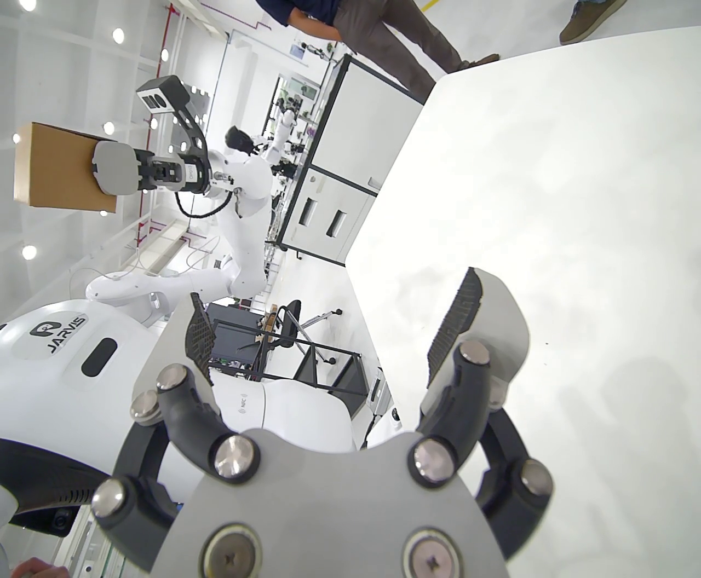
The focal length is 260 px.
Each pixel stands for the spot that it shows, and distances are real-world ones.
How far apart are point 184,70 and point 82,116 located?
7.934 ft

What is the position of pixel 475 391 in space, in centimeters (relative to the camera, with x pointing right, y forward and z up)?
(3.6, 6.8, -3.0)

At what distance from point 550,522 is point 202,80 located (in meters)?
7.528

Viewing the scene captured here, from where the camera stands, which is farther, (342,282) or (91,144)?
(342,282)

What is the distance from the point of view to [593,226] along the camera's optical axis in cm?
25.6

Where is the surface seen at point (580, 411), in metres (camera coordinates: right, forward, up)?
(0.218, 0.222, -0.119)

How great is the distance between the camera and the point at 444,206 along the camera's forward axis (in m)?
0.505

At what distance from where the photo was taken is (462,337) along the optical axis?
0.082m

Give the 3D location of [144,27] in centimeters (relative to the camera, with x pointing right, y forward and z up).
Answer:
(-354.4, 430.2, 461.0)

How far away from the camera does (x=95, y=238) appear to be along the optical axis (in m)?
4.629

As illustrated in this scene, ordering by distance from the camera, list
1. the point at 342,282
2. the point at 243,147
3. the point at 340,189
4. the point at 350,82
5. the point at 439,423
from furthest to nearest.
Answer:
1. the point at 342,282
2. the point at 243,147
3. the point at 340,189
4. the point at 350,82
5. the point at 439,423

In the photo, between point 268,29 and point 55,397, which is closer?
point 55,397

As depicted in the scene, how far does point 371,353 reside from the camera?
70.86 inches

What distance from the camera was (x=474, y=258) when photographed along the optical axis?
399 mm

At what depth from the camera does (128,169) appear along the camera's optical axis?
12.11 inches

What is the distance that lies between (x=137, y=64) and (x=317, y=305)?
563.3cm

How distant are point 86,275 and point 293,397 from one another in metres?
5.957

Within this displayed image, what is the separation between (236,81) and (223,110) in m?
0.650

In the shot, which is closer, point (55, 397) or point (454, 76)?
point (55, 397)

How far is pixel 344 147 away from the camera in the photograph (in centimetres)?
96.7

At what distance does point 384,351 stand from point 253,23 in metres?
6.961

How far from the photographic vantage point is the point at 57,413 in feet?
0.946

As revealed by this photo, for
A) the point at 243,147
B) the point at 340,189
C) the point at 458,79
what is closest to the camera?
the point at 458,79
